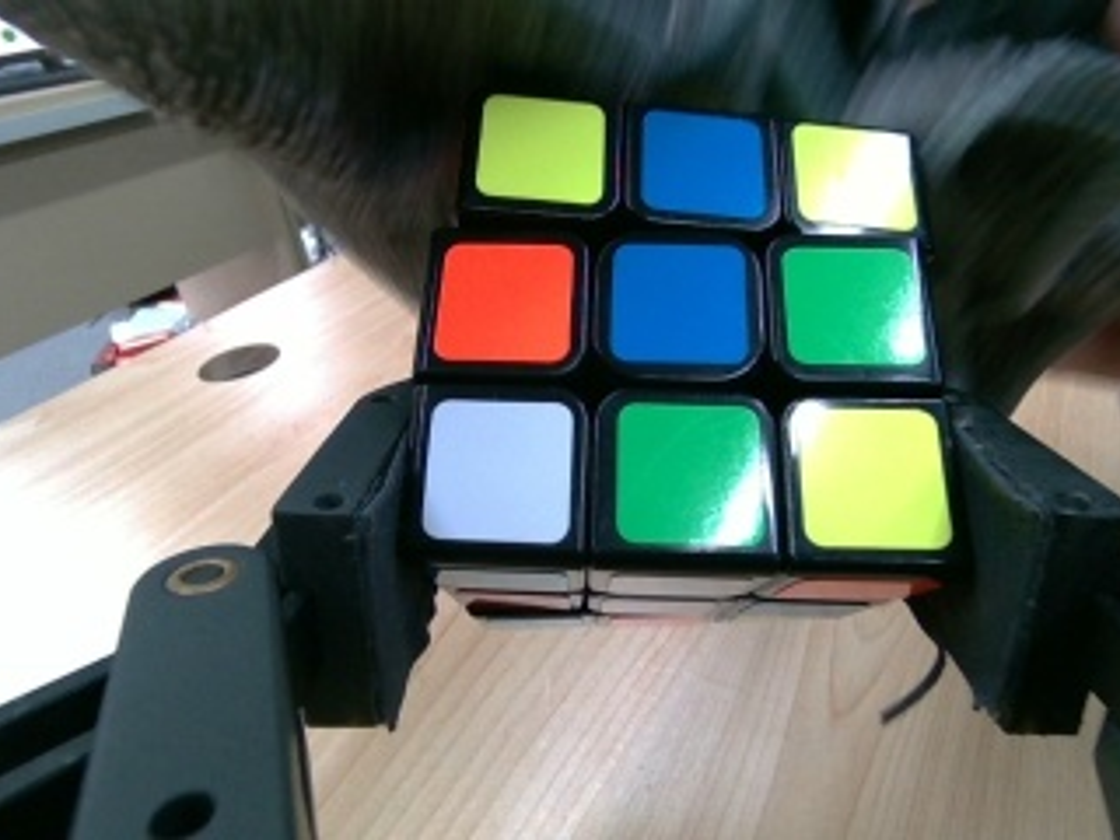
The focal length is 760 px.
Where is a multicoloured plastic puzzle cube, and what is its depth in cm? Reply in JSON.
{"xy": [680, 460], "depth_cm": 8.4}
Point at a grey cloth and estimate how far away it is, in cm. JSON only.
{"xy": [1065, 134], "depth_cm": 12.0}
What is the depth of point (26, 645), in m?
0.275
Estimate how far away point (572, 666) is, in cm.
24.0
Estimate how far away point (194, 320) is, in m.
2.051
